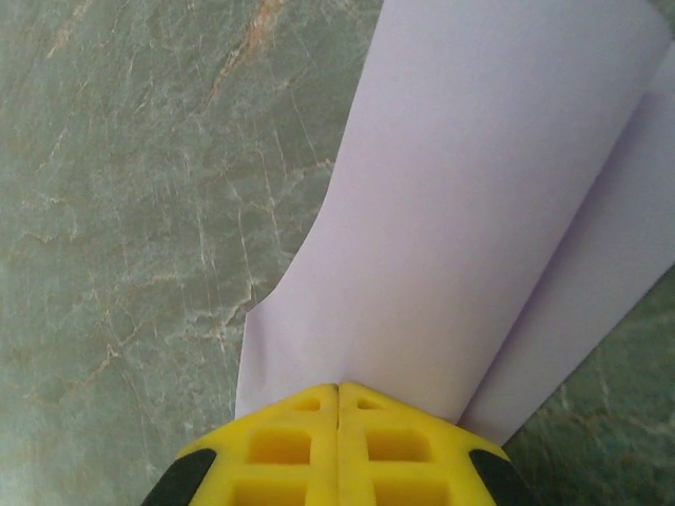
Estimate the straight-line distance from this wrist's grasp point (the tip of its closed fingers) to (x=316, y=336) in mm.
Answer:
16

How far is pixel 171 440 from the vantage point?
0.485ft

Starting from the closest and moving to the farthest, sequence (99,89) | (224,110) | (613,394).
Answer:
(613,394) < (224,110) < (99,89)

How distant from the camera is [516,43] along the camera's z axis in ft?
0.20

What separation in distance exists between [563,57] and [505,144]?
0.01 metres

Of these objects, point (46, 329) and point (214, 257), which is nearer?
point (214, 257)

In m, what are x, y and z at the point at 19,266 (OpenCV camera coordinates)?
(-0.215, 0.011, 0.272)

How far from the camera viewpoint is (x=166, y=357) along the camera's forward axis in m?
0.15

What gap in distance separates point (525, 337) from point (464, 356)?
11mm

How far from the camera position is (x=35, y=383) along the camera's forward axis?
0.26 m

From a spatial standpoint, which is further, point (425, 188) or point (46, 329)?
point (46, 329)

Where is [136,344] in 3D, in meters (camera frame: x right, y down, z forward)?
(-0.082, 0.038, 0.164)

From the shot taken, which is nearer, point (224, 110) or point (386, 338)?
point (386, 338)

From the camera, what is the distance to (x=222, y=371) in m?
0.13

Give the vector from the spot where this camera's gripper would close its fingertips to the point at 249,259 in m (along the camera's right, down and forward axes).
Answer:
(-0.027, -0.032, 0.024)

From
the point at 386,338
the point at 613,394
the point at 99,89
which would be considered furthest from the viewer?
the point at 99,89

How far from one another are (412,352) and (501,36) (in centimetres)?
5.6

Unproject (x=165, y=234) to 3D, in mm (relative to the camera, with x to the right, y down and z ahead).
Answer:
(-63, -5, 148)

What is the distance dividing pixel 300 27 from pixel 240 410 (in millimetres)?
106

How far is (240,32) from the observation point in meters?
0.12

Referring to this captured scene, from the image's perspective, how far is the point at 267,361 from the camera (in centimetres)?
11.0

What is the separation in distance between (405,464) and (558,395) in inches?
1.10

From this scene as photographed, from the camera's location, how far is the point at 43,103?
0.762ft

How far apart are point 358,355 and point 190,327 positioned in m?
0.07

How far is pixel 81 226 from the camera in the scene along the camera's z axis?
0.654 feet

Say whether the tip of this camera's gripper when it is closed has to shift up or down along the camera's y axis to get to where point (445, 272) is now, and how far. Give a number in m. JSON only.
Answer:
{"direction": "up", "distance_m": 0.031}

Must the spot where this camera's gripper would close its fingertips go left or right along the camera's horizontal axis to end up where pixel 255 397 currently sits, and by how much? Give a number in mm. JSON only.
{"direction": "left", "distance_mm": 24}
